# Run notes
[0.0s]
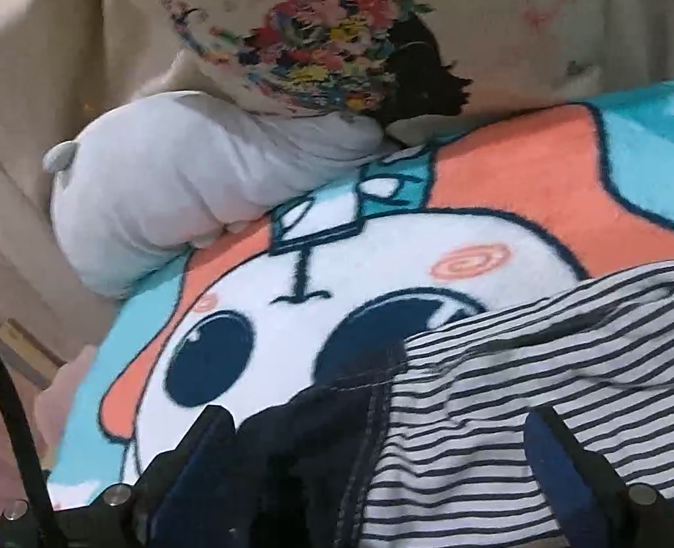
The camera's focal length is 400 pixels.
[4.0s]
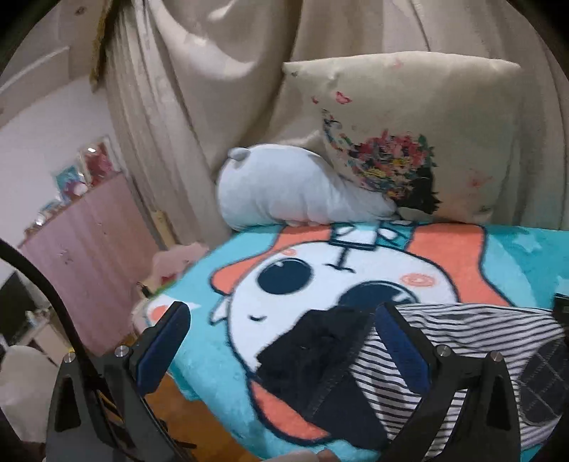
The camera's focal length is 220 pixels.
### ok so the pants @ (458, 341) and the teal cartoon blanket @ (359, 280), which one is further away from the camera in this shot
teal cartoon blanket

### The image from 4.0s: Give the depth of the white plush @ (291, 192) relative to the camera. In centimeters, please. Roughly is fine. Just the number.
43

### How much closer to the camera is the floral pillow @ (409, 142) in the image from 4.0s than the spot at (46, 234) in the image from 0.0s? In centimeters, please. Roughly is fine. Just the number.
32

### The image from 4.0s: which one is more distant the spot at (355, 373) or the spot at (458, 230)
spot at (458, 230)

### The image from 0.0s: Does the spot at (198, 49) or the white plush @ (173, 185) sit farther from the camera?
white plush @ (173, 185)

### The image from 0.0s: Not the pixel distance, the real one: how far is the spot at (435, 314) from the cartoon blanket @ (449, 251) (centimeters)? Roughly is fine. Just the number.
5

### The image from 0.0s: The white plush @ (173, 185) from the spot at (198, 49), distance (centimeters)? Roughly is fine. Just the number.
13

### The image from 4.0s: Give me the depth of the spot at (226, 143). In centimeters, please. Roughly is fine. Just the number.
60

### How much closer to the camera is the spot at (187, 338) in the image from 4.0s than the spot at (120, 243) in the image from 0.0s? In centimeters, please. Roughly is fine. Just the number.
12

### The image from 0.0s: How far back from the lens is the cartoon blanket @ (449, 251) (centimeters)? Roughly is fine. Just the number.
23

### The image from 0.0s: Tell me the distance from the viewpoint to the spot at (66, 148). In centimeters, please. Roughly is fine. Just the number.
37

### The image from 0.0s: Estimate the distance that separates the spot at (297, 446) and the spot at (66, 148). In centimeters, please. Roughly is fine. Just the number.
42

